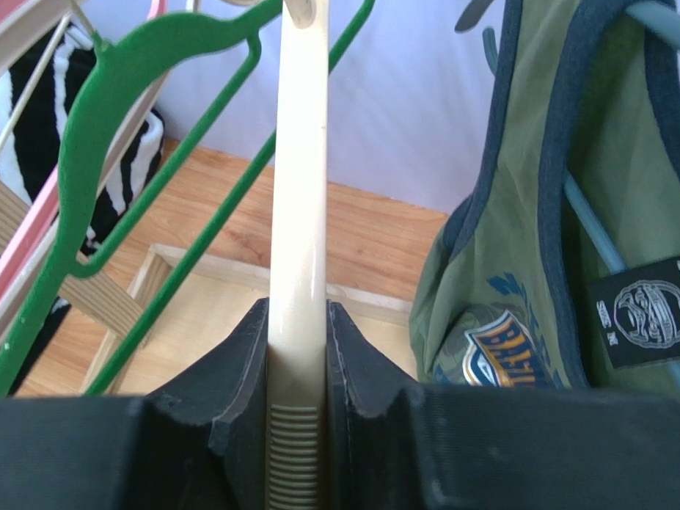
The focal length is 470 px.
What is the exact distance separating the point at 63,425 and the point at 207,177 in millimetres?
766

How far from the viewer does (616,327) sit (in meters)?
0.207

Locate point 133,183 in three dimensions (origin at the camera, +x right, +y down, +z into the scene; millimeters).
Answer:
(-322, -111, 709)

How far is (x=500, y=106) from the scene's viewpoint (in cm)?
27.1

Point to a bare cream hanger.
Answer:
[298, 191]

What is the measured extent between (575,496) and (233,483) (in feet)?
0.153

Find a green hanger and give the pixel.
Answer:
(120,103)

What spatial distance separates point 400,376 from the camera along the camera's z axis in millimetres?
88

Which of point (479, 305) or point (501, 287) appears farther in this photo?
point (479, 305)

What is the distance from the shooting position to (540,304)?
0.310 meters

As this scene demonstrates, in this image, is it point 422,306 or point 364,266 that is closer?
point 422,306

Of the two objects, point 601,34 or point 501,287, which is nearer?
point 601,34

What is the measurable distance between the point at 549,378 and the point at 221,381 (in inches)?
15.69

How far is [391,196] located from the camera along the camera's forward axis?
2.322ft

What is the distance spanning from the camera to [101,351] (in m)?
0.581

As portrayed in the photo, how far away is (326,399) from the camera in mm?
110

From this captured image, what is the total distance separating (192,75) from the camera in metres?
0.631

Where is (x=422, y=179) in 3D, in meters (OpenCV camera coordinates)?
(0.108, -0.101, 0.645)

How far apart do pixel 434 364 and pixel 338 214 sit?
0.291 meters
